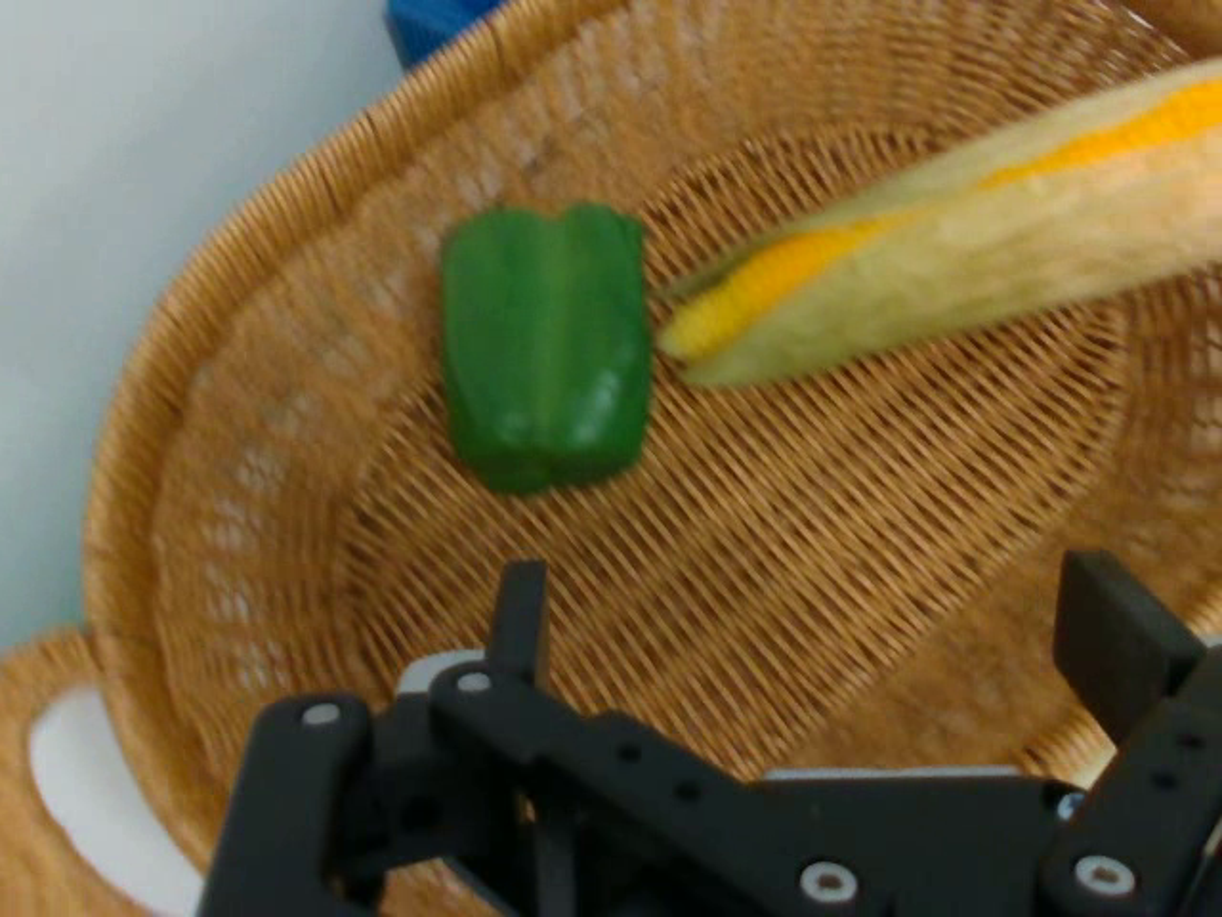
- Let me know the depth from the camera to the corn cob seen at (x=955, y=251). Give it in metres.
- The corn cob seen at (x=955, y=251) sits about 0.314 m away.
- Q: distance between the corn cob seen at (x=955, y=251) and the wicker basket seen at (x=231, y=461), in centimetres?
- 21.6 cm or so.
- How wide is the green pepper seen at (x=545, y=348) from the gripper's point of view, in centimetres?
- Best guess: 5.8 cm.
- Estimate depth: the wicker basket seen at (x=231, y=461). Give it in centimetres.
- Close to 34.5 cm.
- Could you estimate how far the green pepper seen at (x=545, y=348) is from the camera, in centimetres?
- It's roughly 31.4 cm from the lens.
